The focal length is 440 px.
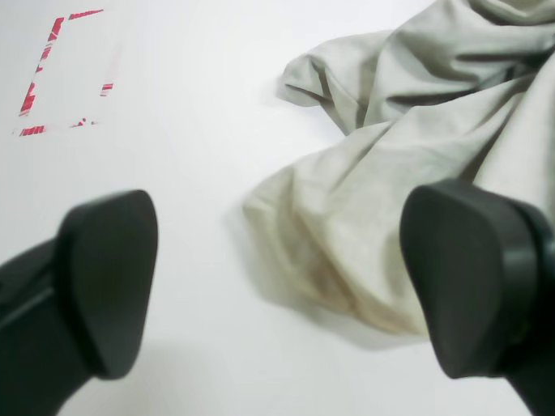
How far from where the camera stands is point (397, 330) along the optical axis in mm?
178

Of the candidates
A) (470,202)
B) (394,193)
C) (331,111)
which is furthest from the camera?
(331,111)

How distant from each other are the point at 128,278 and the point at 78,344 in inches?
0.70

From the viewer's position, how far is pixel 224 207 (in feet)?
0.833

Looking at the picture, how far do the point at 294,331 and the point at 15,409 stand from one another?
147mm

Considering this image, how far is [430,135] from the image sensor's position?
190 millimetres

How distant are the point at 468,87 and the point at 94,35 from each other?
0.311 metres

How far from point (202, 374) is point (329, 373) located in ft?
0.204

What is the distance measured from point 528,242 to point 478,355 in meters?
0.023

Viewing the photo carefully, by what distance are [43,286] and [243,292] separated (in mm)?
153

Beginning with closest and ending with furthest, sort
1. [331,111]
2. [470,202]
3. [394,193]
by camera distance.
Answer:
[470,202] < [394,193] < [331,111]

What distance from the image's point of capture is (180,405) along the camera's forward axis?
8.02 inches

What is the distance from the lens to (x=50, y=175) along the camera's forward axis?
310mm

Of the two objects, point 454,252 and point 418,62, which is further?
point 418,62

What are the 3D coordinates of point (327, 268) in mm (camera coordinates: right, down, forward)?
(23, 28, 198)

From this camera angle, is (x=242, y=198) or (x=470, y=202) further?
(x=242, y=198)

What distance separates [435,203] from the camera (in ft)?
0.286

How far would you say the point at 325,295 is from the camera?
0.198 metres

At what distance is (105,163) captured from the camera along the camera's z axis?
11.81 inches

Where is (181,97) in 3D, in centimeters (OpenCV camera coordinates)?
(-6.6, -7.5, 31.4)

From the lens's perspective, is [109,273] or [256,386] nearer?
[109,273]

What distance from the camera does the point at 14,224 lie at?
296 mm

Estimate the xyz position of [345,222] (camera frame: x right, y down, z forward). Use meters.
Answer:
(0.030, 0.007, 0.189)
